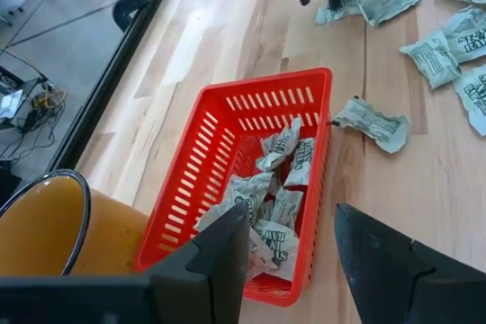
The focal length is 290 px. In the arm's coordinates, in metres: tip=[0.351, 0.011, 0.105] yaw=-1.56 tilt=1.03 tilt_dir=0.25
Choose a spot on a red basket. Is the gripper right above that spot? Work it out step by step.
Red basket: at (201, 154)
Where the gripper would land: (339, 281)
Gap right in the image ≈ -0.090 m
Gap up in the image ≈ 0.098 m
Image right, in the arm's axes = (cos(yaw), sin(yaw)) = (cos(-1.56), sin(-1.56)) = (0.011, -1.000)
Image up, in the arm's axes = (-sin(yaw), cos(yaw)) = (1.000, 0.011)
Move = gap right × image right + gap up × image up = -0.090 × (0.011, -1.000) + 0.098 × (1.000, 0.011) = (0.097, 0.091) m
Target = tip + move = (0.351, 0.011) + (0.097, 0.091) = (0.448, 0.102) m
Distance to move = √(0.097² + 0.091²) = 0.133 m
Lined up (within 0.02 m)? 0.133 ≥ 0.02, so no
